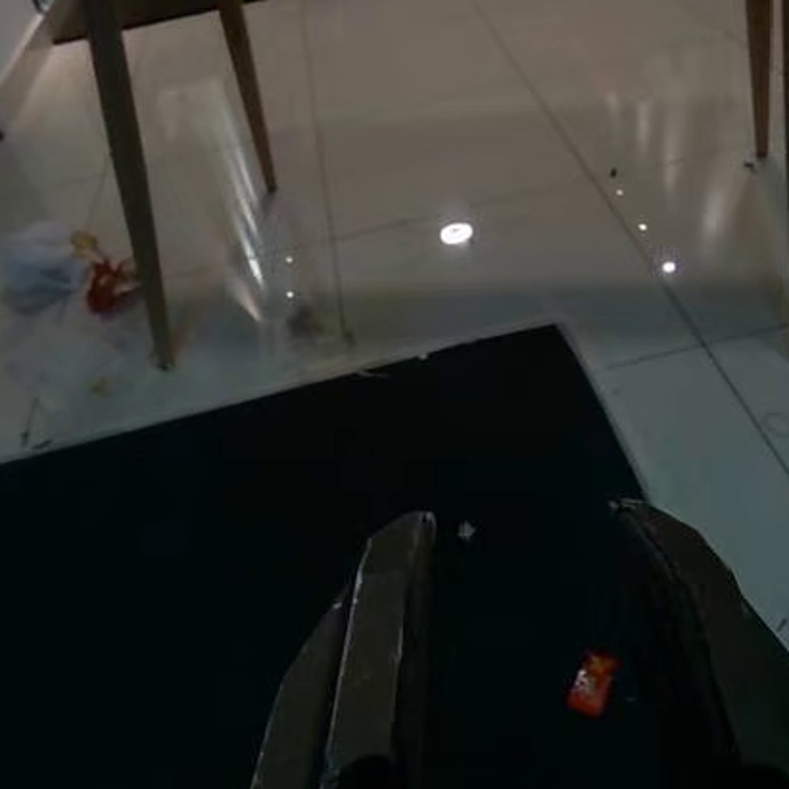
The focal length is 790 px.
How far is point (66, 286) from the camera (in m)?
1.527
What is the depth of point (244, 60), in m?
1.467
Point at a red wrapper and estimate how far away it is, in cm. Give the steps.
Location: (592, 684)
Endpoints: (583, 714), (604, 652)
Apparent size = √((604 - 583)² + (714 - 652)²) = 65 px
Real size ≈ 6.9 cm
Depth = focal length · real size / apparent size = 790 · 6.9 / 65 = 83.9 cm
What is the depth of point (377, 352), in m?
1.277
